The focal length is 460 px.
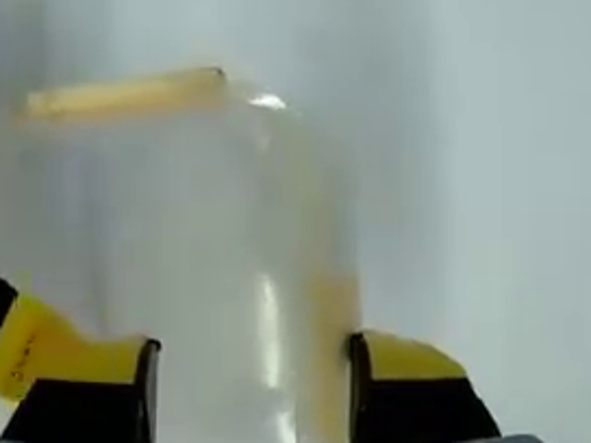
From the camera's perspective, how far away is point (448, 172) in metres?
0.190

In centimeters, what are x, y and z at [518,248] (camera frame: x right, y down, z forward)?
(10.3, 1.6, 19.5)

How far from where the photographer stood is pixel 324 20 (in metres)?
0.181

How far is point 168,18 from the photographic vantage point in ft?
0.596

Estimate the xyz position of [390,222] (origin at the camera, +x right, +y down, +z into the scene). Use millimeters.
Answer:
(40, 1, 194)

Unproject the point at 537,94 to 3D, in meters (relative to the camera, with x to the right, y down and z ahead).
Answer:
(0.113, -0.053, 0.184)

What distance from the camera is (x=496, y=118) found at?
18.7cm

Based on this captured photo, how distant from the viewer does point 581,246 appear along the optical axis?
195mm

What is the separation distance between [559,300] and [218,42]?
0.202 m

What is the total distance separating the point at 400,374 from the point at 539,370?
15.7cm

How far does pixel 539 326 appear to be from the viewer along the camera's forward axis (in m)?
0.201

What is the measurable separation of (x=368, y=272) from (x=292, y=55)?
0.098m

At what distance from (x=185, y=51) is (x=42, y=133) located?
80 mm

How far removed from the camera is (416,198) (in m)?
0.192

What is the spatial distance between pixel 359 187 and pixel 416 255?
39 mm

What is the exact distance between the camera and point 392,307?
19.9 cm

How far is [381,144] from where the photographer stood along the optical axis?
0.189m

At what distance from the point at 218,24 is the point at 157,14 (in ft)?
0.095
